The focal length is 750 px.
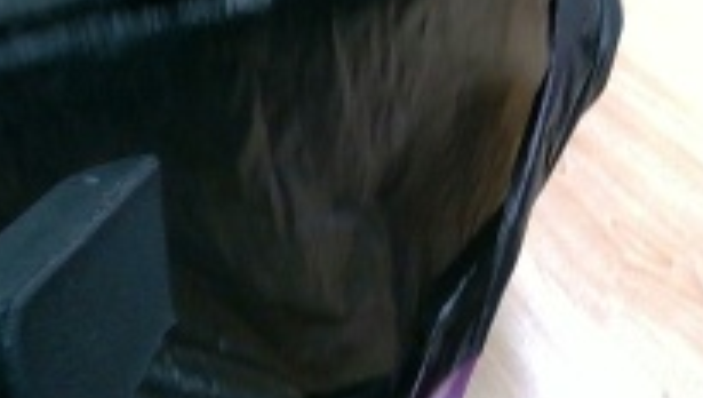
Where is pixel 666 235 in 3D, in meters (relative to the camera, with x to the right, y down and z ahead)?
(0.160, 0.018, 0.370)

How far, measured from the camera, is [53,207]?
0.079m

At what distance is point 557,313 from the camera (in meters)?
0.354

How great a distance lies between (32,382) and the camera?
6.5cm

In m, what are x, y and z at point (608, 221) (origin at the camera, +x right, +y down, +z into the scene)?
(0.133, 0.011, 0.378)

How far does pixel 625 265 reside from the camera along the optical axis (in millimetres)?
363

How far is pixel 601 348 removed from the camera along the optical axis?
1.121ft

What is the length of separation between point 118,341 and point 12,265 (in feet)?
0.053

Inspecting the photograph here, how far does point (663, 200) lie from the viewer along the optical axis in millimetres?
381

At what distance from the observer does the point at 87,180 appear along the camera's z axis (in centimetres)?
8.5

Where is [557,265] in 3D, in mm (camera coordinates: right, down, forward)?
(102, 33, 368)

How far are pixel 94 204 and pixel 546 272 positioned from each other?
0.315 metres

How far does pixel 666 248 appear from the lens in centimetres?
36.6

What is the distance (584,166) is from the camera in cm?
39.8

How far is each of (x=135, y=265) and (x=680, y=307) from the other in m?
0.324
